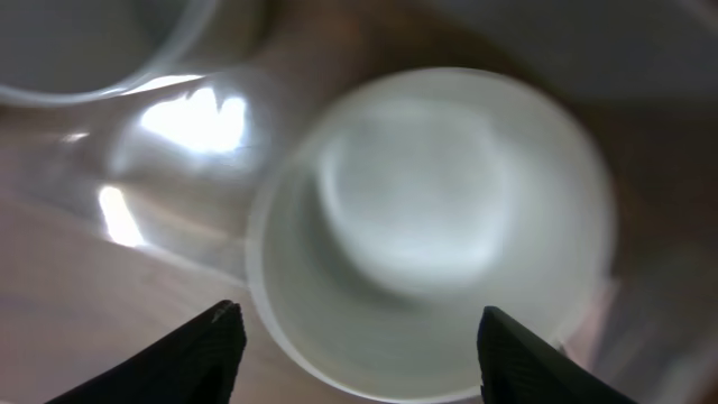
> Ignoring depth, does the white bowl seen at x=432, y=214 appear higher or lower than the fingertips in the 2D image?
higher
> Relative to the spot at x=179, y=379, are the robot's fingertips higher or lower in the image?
higher
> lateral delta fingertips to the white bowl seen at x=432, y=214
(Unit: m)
right 0.039 m
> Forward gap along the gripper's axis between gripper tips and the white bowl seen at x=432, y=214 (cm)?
9.8 cm
